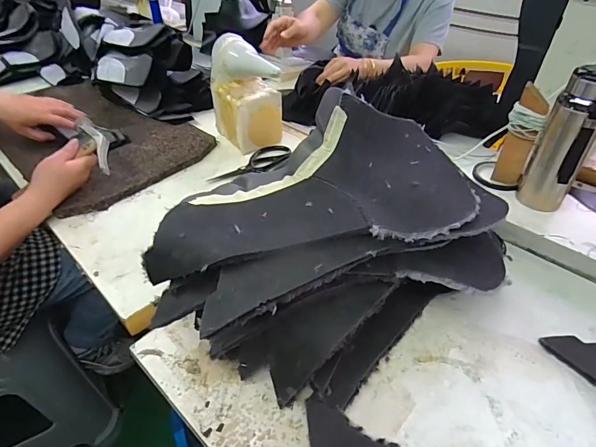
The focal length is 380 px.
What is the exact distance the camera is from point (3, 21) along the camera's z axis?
1.197 m

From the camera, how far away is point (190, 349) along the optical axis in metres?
0.501

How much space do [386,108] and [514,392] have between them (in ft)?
2.042

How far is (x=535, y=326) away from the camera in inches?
19.78

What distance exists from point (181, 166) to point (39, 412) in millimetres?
685

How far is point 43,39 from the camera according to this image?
1181 millimetres

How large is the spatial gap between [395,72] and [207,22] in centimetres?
74.1

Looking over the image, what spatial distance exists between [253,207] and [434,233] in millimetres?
211

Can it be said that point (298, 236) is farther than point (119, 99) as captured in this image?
No

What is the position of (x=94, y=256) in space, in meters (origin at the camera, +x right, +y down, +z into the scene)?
(-0.315, 0.051, 0.588)

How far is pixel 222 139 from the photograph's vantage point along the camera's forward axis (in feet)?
2.750

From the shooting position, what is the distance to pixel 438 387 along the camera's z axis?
0.449 metres

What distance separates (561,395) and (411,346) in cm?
17.6

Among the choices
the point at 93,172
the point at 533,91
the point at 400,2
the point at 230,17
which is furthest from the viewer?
the point at 230,17

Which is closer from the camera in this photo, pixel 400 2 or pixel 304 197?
pixel 304 197

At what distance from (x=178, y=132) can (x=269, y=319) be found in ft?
1.861

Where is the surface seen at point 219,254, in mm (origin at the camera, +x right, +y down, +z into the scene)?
(-83, 33, 403)

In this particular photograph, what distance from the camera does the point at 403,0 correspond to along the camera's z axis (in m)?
1.135

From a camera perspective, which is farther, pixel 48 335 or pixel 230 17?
pixel 230 17

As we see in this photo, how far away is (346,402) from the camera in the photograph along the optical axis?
43.3cm

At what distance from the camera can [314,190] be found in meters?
0.457

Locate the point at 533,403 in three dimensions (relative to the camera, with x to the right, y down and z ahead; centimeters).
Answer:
(27.5, 21.0, 43.2)

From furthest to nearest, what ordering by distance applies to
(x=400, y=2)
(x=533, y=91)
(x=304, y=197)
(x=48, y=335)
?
(x=400, y=2) > (x=48, y=335) > (x=533, y=91) > (x=304, y=197)
